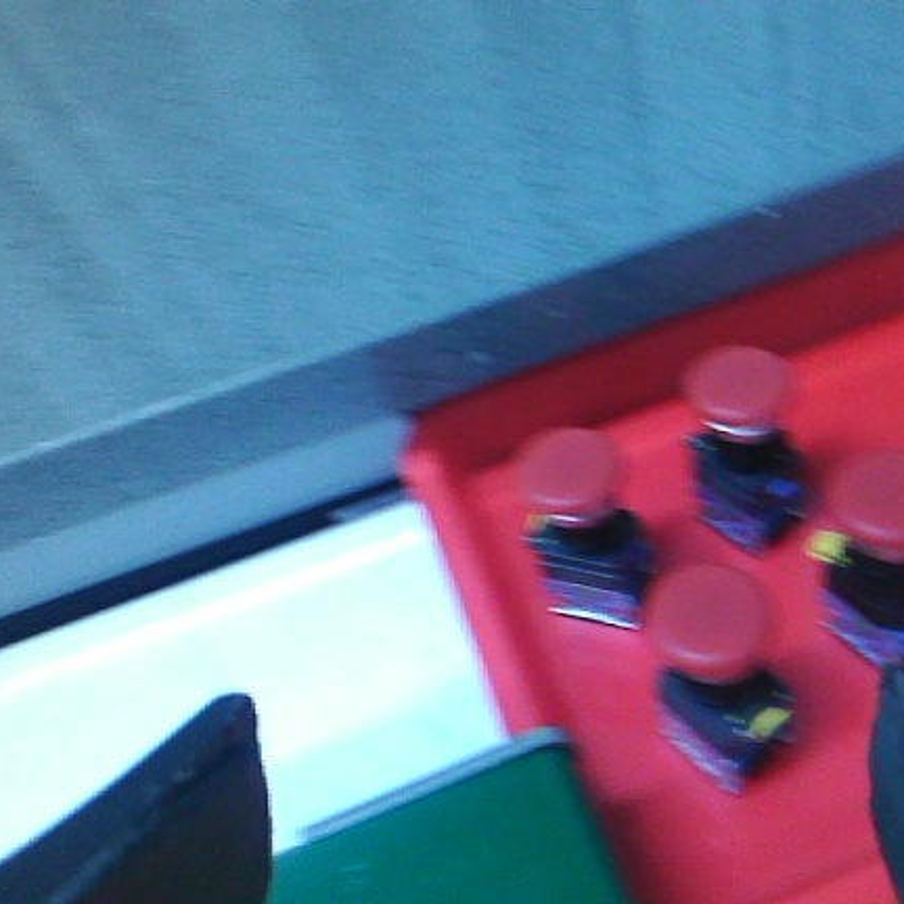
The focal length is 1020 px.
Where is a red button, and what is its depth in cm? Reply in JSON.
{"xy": [710, 612], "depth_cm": 30.0}
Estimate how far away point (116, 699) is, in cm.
40.8
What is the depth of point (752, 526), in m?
0.387
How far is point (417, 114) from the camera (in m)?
0.500
